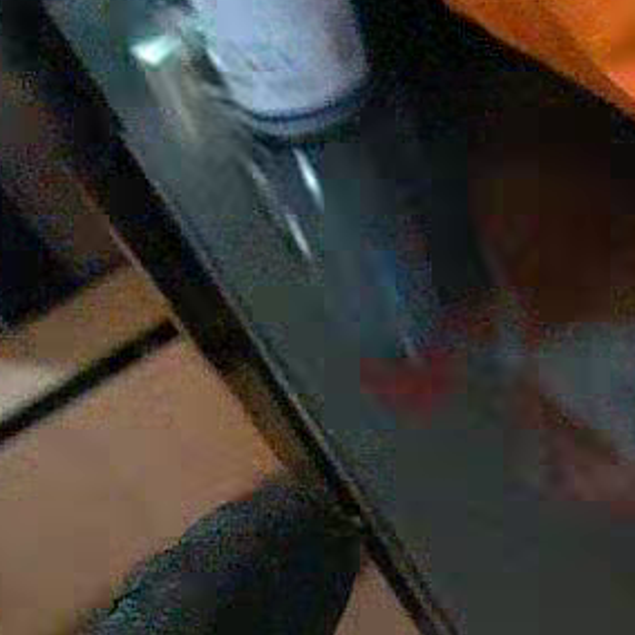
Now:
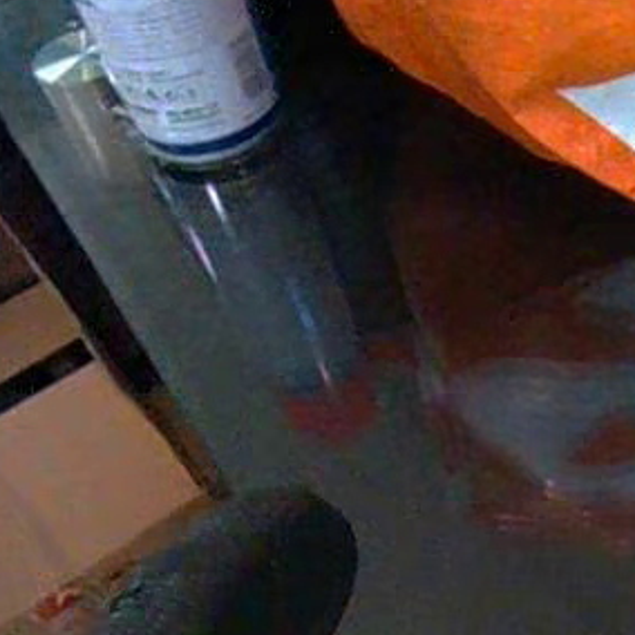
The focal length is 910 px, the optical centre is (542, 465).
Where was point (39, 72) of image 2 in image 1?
[141, 55]
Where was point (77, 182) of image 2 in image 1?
[173, 155]
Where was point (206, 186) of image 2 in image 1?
[297, 156]
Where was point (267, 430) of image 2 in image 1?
[361, 390]
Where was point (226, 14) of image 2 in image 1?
out of view
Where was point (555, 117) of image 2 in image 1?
out of view
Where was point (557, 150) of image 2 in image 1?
out of view
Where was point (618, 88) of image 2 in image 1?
out of view
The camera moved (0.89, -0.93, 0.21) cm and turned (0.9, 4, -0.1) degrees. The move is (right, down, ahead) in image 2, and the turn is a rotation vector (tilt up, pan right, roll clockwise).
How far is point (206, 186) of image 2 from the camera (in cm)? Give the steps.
Match in image 1: (297, 156)
Lens distortion: small
Without the rotation = (297, 156) rotated by (-0.9, -4, 0.1) degrees = (229, 165)
Disparity in x = 229 - 206 = 23 px
Pixels from centre = 229 - 542 = -313 px
Depth = (focal length * move right - pixels from centre * move ahead) / disparity = (910 * 0.89 - (-313) * 0.21) / 23 = (809.9 - (-65.73)) / 23 = 875.63 / 23 = 38.1 cm
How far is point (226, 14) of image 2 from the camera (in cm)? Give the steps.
Match in image 1: out of view, so can't triangulate
Depth by eye: about 32.0 cm
